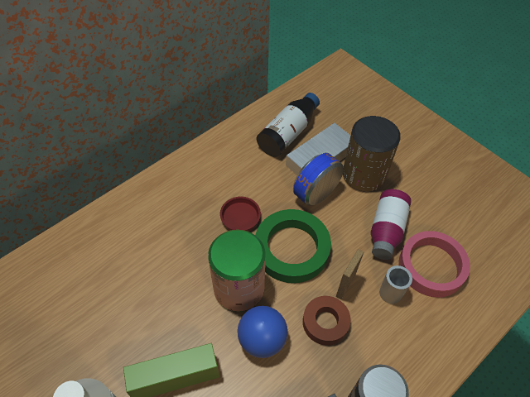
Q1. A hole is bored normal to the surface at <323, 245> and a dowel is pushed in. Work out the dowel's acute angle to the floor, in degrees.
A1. 90 deg

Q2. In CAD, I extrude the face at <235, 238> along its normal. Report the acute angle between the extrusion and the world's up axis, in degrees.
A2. 0 deg

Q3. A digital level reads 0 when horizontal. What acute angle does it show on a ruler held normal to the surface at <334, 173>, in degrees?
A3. 0 deg

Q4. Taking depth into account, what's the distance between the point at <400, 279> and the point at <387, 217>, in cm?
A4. 10 centimetres

